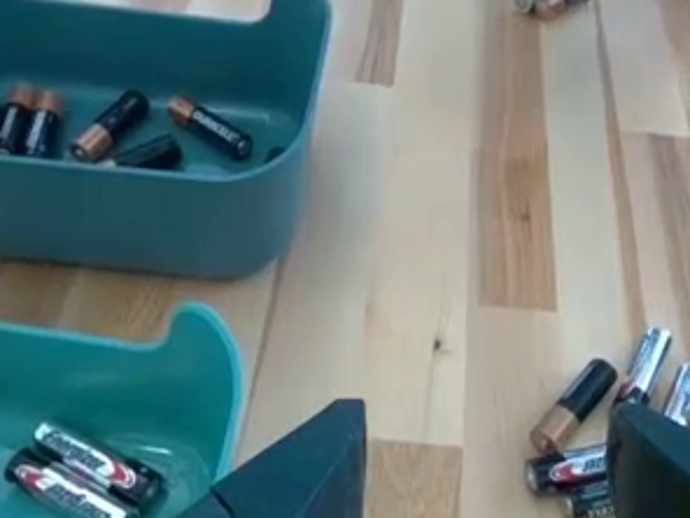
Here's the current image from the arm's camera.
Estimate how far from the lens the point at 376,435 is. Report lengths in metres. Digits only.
0.306
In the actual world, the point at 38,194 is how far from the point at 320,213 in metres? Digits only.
0.130
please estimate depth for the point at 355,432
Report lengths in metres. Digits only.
0.094
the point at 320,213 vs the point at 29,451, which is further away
point at 320,213
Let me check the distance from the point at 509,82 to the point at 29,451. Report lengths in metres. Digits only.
0.328
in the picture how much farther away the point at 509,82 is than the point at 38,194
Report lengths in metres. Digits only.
0.146
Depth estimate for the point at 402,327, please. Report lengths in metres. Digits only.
0.341
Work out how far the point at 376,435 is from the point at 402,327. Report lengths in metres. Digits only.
0.055
